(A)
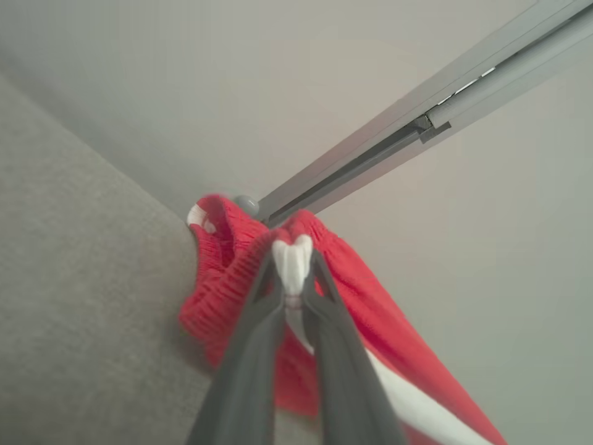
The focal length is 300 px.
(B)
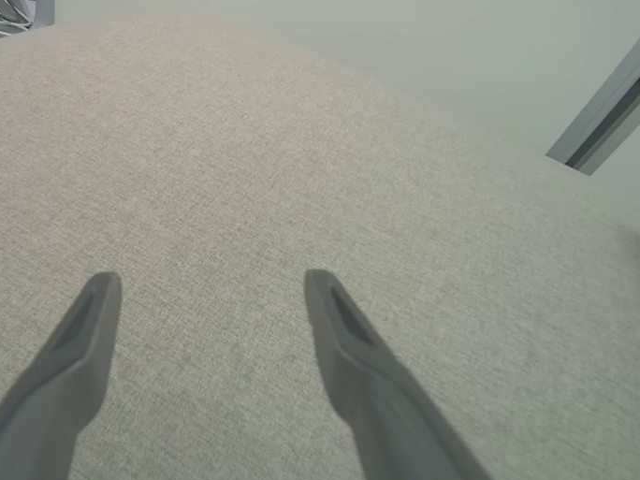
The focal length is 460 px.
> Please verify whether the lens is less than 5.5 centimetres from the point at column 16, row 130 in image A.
No.
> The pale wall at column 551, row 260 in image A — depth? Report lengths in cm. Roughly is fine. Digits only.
43
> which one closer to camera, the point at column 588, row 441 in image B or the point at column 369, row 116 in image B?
point at column 588, row 441 in image B
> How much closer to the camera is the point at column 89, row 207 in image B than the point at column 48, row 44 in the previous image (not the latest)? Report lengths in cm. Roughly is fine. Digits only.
16
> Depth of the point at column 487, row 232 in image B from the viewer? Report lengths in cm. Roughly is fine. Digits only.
29
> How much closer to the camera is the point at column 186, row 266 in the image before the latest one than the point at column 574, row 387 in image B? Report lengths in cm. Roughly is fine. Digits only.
7
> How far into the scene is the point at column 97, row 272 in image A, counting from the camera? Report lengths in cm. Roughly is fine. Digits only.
11
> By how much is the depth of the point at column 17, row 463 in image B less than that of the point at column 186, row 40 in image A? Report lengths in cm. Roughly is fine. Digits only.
28
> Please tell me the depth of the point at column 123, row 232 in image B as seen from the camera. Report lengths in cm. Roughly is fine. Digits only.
19
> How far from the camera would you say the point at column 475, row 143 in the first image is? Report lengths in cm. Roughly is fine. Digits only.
36
